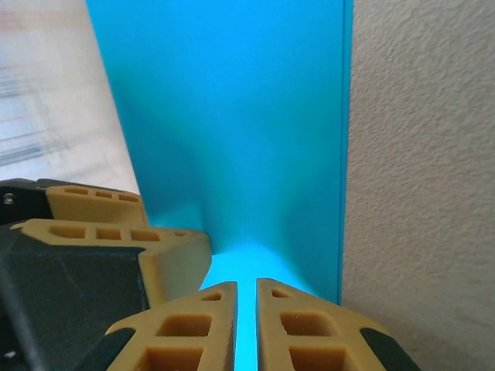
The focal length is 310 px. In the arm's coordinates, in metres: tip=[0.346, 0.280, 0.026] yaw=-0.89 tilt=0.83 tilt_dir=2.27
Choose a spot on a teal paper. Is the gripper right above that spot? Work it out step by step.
Teal paper: pixel (230, 89)
Where the gripper would land: (278, 272)
Error right in the image ≈ -0.015 m
Error up in the image ≈ 0.057 m
Image right, in the arm's axes = (cos(yaw), sin(yaw)) = (cos(-0.89), sin(-0.89)) = (0.629, -0.777)
Image up, in the arm's axes = (-sin(yaw), cos(yaw)) = (0.777, 0.629)
Move = error right · image right + error up · image up = -0.015 · (0.629, -0.777) + 0.057 · (0.777, 0.629) = (0.035, 0.048) m
Target = tip + move = (0.346, 0.280) + (0.035, 0.048) = (0.381, 0.328) m
Length of the move = √(0.035² + 0.048²) = 0.059 m
Lined up (within 0.02 m)? 0.059 ≥ 0.02, so no
